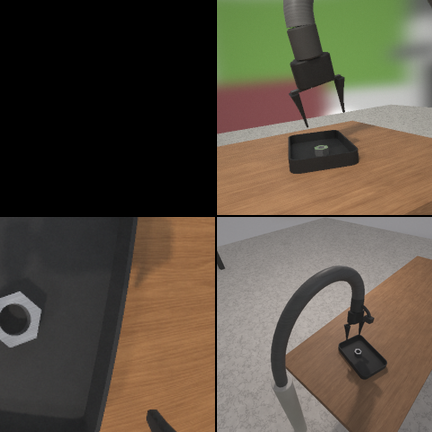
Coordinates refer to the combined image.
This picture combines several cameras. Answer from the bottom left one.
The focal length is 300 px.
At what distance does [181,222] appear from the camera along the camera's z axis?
0.260 metres

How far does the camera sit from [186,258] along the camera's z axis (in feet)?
0.860

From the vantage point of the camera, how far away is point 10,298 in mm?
181

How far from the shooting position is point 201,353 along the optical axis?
27.3cm

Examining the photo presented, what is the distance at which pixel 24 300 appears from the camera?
7.27 inches

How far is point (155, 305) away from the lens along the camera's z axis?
24.9 centimetres

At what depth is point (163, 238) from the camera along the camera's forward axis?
0.825 feet
